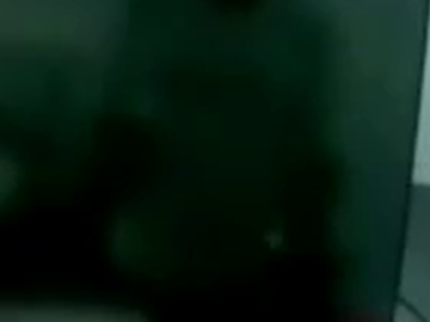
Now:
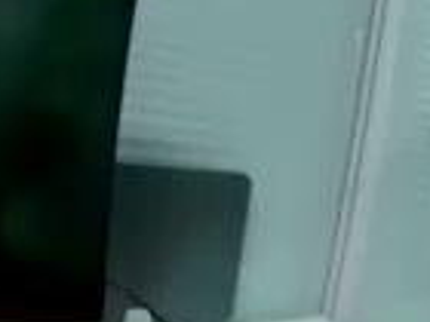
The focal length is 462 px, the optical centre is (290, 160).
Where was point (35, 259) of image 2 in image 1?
[352, 277]
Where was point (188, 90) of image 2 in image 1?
hidden
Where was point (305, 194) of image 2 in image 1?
out of view
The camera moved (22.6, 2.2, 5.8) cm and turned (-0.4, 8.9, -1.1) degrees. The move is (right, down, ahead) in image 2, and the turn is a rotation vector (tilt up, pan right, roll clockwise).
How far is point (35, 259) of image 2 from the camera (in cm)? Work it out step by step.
Same point in image 1: (352, 277)
Lens distortion: too large to triangulate
Depth by eye ≈ 39.7 cm
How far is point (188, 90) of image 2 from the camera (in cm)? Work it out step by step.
Same point in image 1: hidden, so can't triangulate
Depth by eye ≈ 66.6 cm
